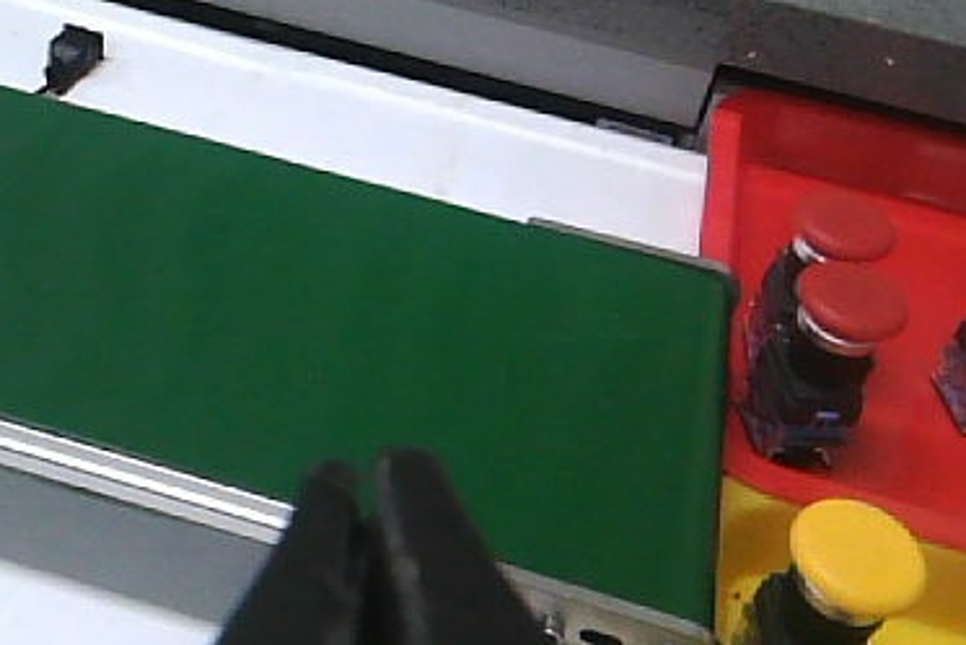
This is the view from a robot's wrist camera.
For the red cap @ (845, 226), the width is 3.6 cm.
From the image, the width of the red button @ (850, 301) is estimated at 3.5 cm.
